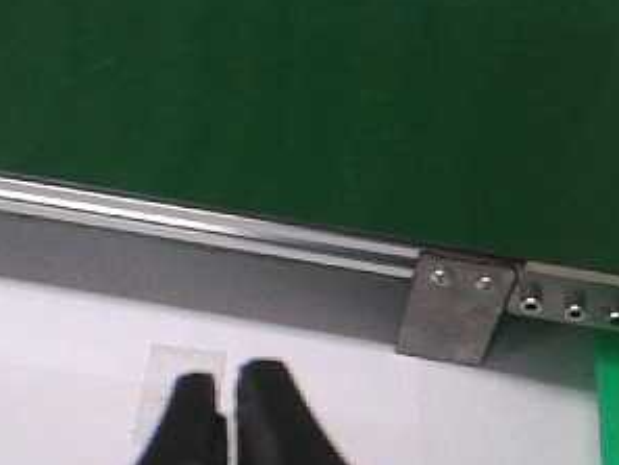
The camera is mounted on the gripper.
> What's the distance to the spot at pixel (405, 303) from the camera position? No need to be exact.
Roughly 42 centimetres
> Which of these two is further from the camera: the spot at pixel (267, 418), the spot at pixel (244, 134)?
The spot at pixel (244, 134)
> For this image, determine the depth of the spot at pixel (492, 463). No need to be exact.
Roughly 39 centimetres
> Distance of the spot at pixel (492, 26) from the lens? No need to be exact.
Roughly 42 centimetres
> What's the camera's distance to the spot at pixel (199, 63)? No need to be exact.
Roughly 40 centimetres
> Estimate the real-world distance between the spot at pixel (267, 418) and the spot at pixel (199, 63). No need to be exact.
Roughly 31 centimetres
